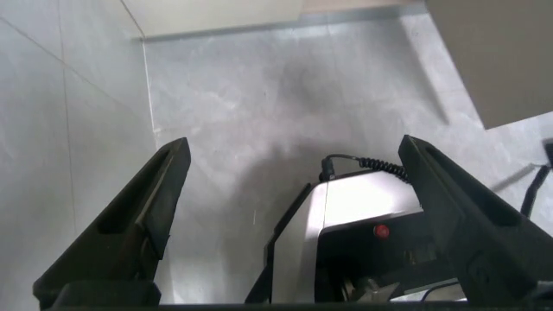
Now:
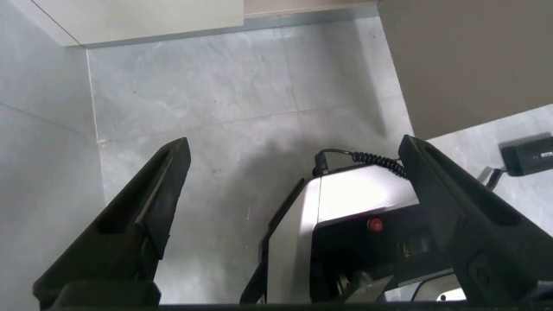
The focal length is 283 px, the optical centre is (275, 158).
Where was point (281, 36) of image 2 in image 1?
[328, 33]
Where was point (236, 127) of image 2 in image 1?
[285, 119]
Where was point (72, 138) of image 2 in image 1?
[136, 125]
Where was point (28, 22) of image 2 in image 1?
[109, 13]
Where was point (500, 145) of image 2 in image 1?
[544, 141]
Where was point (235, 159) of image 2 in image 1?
[284, 150]
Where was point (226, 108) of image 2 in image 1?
[276, 101]
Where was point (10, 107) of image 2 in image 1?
[100, 90]
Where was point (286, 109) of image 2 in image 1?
[333, 103]
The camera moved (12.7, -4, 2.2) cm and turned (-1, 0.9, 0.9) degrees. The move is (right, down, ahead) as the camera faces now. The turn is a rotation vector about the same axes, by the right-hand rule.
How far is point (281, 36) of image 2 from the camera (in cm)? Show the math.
In image 1: (328, 33)
Lens distortion: small
With the camera's turn undone = (328, 33) rotated by (1, -0.9, -0.9) degrees = (322, 27)
Parallax in x = 322 − 281 = 41 px
Pixels from centre = 322 − 275 = 47 px
Depth = (focal length × move right − pixels from centre × move ahead) / parallax = (283 × 12.7 − 47 × 2.2) / 41 = (3594.1 − 103.4) / 41 = 3490.7 / 41 = 85.1 cm
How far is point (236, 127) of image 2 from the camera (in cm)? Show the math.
In image 1: (285, 119)
Lens distortion: small
With the camera's turn undone = (285, 119) rotated by (1, -0.9, -0.9) degrees = (280, 114)
Parallax in x = 280 − 236 = 44 px
Pixels from centre = 280 − 275 = 5 px
Depth = (focal length × move right − pixels from centre × move ahead) / parallax = (283 × 12.7 − 5 × 2.2) / 44 = (3594.1 − 11) / 44 = 3583.1 / 44 = 81.4 cm
